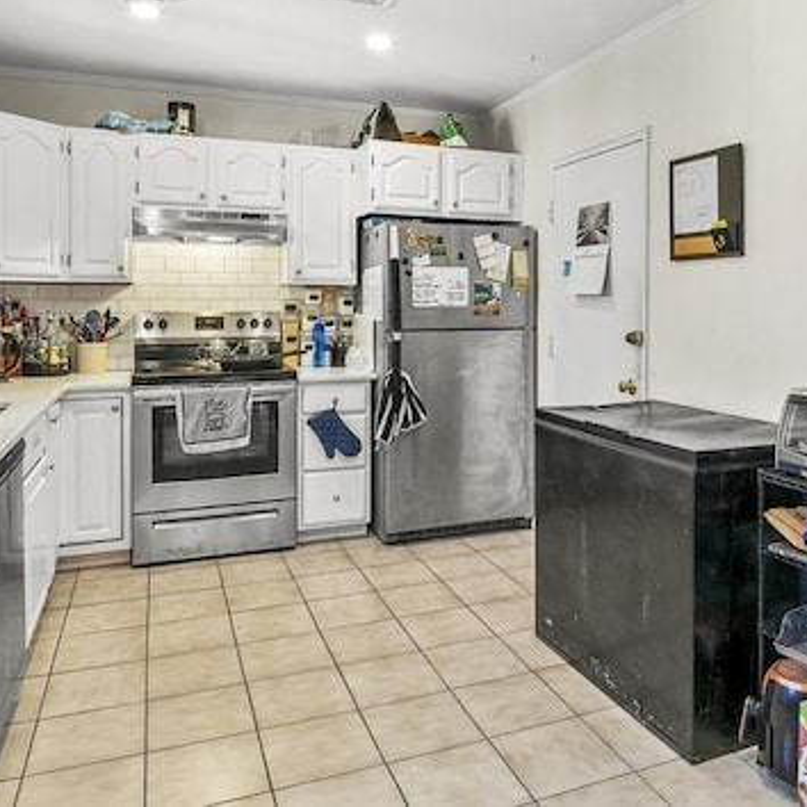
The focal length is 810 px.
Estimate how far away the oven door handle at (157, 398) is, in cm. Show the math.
Endpoints: (132, 398), (176, 397)
True span ≈ 21.6 cm
Apparent span = √((176 - 132)² + (398 - 397)²) = 44 px
Depth = focal length · true span / apparent span = 810 · 21.6 / 44 = 397.6 cm
